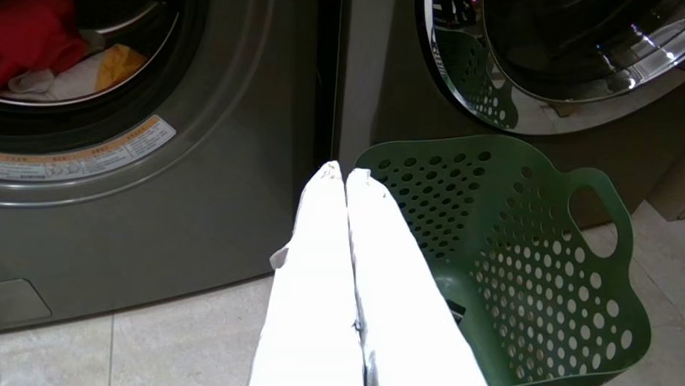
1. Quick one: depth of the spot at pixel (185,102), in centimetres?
Looking through the camera, the spot at pixel (185,102) is about 61.9 centimetres away.
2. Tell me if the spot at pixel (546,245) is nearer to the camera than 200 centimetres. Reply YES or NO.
YES
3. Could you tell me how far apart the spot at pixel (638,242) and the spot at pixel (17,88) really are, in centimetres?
In the real scene, the spot at pixel (638,242) and the spot at pixel (17,88) are separated by 114.1 centimetres, point to point.
